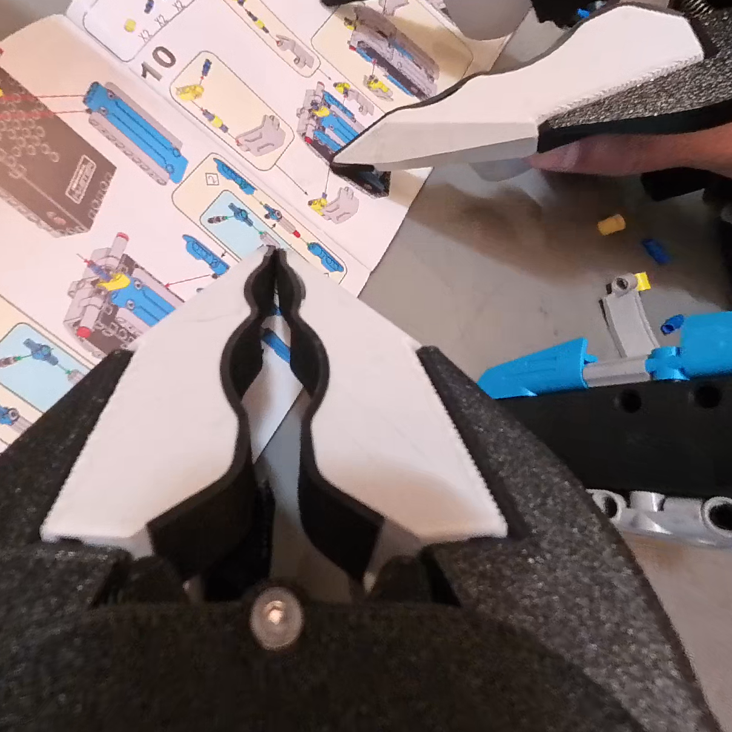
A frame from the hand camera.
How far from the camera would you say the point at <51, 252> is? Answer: The point at <51, 252> sits about 4.5 inches away.
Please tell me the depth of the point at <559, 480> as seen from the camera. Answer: The point at <559, 480> sits about 3.1 inches away.
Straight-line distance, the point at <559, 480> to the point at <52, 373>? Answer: I get 4.4 inches.
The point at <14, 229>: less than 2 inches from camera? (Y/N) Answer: N
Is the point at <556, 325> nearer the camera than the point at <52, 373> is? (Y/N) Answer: N
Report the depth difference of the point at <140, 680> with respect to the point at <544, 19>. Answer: Just about -5.5 inches.
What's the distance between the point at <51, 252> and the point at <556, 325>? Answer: roughly 7.6 inches
